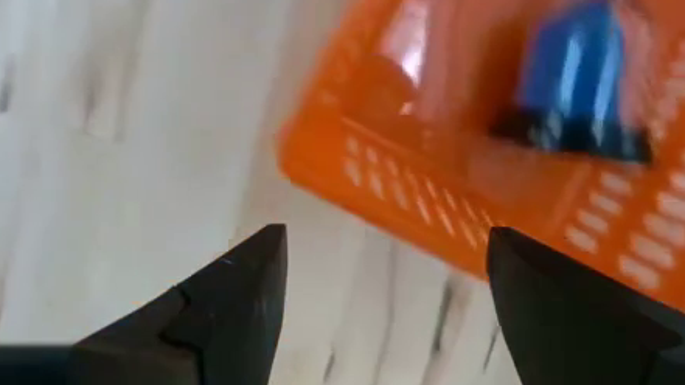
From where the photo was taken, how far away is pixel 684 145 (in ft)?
0.480

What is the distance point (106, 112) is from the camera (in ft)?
0.530

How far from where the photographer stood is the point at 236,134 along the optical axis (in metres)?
0.166

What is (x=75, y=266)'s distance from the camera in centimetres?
17.1

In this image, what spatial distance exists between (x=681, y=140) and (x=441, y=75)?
0.239ft

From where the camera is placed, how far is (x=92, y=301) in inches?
6.86

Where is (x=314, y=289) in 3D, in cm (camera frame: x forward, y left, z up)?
(18.0, 1.0, -3.4)

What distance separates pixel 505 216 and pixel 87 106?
142mm

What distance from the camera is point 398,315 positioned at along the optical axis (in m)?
0.184

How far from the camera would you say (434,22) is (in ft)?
0.526

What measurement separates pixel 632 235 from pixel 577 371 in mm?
91

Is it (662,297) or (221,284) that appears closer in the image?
(221,284)

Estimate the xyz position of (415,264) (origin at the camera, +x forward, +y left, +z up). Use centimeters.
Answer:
(18.1, -2.6, -2.5)

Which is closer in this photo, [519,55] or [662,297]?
[662,297]

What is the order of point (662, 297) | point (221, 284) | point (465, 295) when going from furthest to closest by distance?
point (465, 295), point (662, 297), point (221, 284)

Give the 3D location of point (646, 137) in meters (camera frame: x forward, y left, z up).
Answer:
(0.138, -0.083, 0.015)

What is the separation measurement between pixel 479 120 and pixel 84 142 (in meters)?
0.129

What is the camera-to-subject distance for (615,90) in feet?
0.444

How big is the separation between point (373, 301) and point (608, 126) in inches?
3.75

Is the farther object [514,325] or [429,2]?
[429,2]

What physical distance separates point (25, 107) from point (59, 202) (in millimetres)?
32

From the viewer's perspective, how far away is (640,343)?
0.062 m

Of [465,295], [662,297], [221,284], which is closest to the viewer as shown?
[221,284]
